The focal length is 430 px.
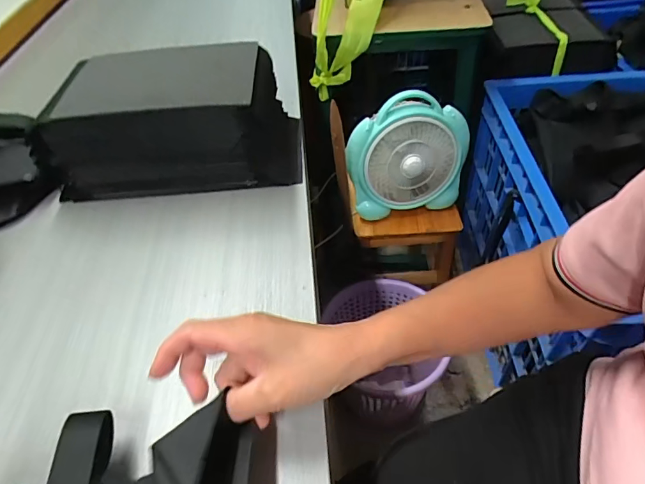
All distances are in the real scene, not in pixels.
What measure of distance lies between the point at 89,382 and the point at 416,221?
2.195 feet

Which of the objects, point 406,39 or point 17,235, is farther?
point 406,39

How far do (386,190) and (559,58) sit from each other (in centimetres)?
47.7

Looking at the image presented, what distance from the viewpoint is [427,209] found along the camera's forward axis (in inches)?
35.68

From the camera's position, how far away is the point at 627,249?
285 mm

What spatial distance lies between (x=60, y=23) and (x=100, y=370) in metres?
1.136

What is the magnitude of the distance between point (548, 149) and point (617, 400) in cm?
67.2

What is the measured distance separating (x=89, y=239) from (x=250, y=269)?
203 millimetres

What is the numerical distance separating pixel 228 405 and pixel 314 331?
7.7cm

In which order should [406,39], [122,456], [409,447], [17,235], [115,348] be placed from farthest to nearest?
[406,39]
[17,235]
[409,447]
[115,348]
[122,456]

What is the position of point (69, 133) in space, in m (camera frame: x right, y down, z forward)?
(-0.276, -0.118, 0.473)

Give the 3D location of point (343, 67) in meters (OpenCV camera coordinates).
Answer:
(0.042, -0.340, 0.847)

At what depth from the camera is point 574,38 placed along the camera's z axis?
3.090 feet

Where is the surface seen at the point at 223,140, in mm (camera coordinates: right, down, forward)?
(-112, -114, 489)

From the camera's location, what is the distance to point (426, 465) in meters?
0.451

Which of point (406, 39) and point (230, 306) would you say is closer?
point (230, 306)

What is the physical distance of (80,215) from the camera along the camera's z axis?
21.03 inches

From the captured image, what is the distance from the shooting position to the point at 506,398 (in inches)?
18.17

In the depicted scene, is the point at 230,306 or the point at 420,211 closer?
the point at 230,306

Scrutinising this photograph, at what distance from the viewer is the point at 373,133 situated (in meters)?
0.798

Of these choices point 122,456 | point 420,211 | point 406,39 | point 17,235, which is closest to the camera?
point 122,456

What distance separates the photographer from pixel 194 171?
1.702 ft

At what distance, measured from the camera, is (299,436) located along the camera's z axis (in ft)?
1.109
